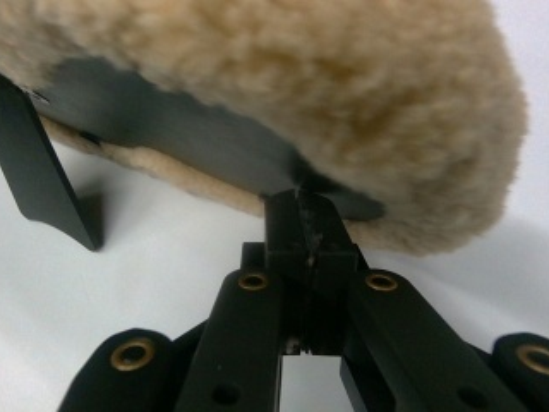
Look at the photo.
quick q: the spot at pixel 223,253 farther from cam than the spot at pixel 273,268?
Yes.
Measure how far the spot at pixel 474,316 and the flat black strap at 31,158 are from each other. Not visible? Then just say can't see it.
17.1cm.
